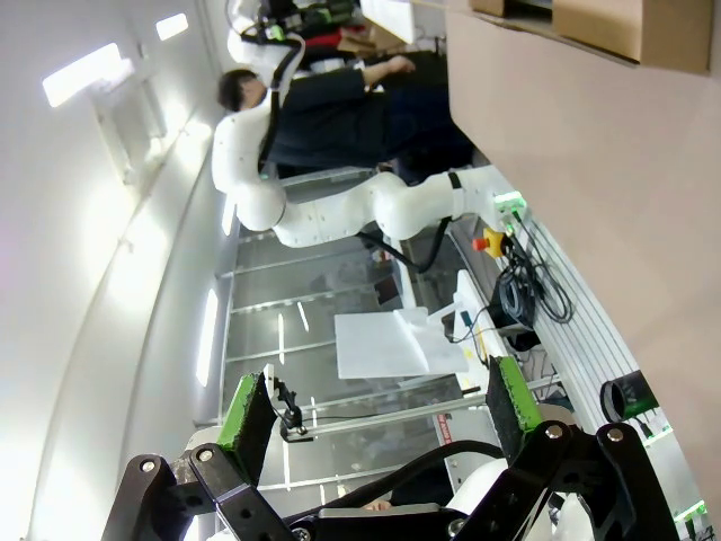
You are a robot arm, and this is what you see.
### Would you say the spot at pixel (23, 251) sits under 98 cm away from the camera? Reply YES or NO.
NO

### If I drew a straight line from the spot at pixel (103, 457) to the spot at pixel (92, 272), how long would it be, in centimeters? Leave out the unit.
123.9

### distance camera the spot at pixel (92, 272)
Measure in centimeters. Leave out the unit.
241.0

